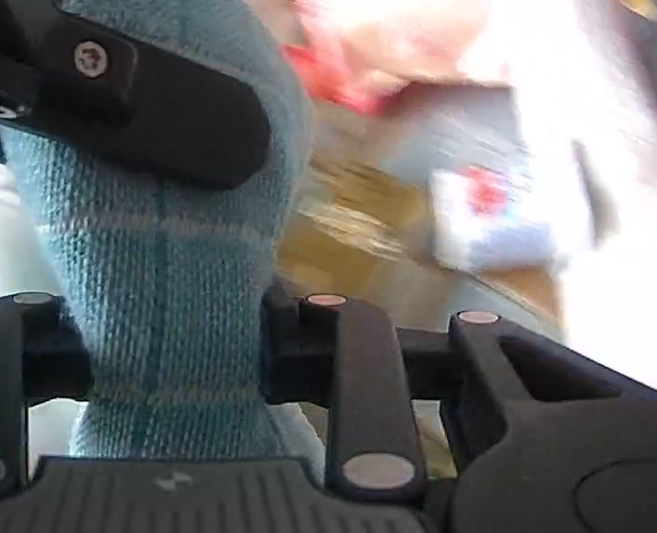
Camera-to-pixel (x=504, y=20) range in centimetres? 38.0cm.
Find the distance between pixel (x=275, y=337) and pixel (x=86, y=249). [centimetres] 3.0cm.
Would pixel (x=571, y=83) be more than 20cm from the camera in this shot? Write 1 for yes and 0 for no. 1
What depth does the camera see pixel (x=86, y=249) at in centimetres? 9.3cm.
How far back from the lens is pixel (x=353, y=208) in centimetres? 36.6cm.
